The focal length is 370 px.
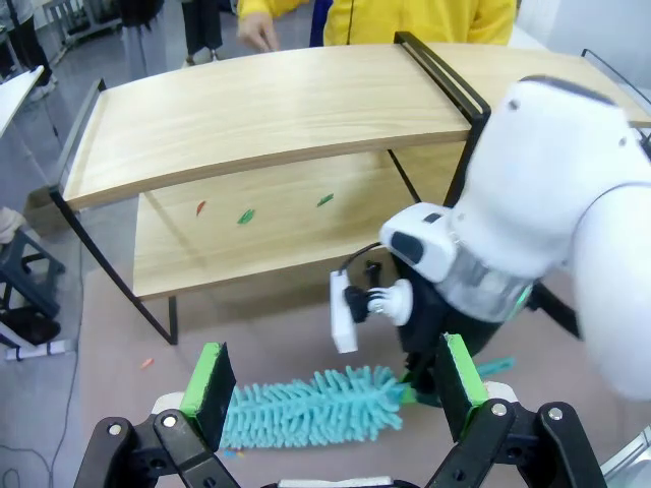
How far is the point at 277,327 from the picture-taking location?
1.890 feet

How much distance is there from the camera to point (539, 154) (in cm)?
16.9

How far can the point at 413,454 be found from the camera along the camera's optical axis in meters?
0.464

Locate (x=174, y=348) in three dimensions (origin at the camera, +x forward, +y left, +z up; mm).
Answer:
(550, 244, -160)

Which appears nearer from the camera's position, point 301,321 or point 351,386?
point 351,386

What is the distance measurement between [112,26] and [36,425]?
15.755 ft

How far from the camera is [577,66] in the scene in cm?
46.5

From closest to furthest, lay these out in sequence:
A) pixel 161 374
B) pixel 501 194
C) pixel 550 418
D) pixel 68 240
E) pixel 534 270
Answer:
pixel 550 418 → pixel 501 194 → pixel 534 270 → pixel 161 374 → pixel 68 240

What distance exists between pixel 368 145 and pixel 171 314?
1.462ft

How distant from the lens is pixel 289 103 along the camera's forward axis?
347 mm

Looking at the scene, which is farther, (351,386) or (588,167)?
(351,386)

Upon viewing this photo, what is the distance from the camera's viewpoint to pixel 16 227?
129.1 centimetres

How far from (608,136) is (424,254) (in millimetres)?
154

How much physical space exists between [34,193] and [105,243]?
0.622m

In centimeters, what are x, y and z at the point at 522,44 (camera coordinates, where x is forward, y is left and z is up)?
(126.0, -85.0, 88.6)

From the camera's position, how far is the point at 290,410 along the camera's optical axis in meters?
0.395

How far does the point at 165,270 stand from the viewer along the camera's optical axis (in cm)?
44.6

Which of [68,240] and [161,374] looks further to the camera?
[68,240]

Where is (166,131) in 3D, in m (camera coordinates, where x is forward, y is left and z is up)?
(0.325, 0.155, 0.115)

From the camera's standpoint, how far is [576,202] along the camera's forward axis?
16.6cm

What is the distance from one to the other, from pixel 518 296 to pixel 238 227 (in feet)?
1.188

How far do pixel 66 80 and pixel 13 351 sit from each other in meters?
3.017

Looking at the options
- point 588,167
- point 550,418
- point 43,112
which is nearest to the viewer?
point 550,418
